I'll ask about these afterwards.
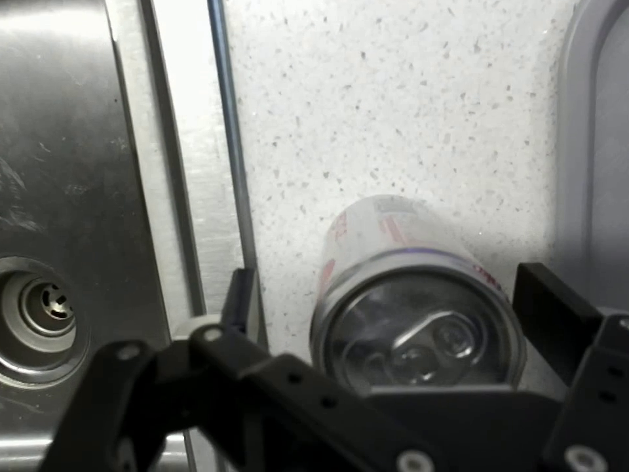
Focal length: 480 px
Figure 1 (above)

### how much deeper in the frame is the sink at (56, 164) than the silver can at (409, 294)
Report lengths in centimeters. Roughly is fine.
The sink at (56, 164) is 21 centimeters farther back.

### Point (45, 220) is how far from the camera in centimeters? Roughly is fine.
Point (45, 220) sits about 35 centimeters away.

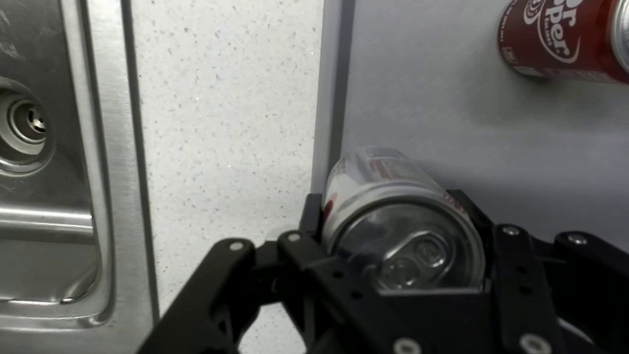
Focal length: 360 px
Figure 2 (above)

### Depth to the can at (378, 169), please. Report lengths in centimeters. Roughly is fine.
15 centimeters or so.

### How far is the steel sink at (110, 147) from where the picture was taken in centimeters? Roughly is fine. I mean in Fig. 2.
Depth: 27 centimeters.

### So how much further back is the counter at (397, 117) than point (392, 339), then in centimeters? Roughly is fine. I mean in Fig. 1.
By about 9 centimeters.

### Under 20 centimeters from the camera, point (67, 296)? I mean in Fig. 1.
nope

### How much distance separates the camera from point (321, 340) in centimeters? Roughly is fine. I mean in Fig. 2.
8 centimeters.

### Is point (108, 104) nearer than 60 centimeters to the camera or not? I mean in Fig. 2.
yep

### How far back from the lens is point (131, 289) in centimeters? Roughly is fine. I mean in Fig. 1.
Approximately 36 centimeters.

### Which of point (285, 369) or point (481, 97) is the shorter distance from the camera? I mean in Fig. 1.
Point (285, 369) is closer.

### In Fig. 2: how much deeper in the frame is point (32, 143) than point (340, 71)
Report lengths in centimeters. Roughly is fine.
by 17 centimeters

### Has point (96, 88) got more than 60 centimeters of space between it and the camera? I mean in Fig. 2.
nope

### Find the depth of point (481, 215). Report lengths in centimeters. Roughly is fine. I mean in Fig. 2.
It's roughly 14 centimeters from the lens.

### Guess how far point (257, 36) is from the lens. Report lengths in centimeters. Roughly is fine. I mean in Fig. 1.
Roughly 21 centimeters from the viewpoint.

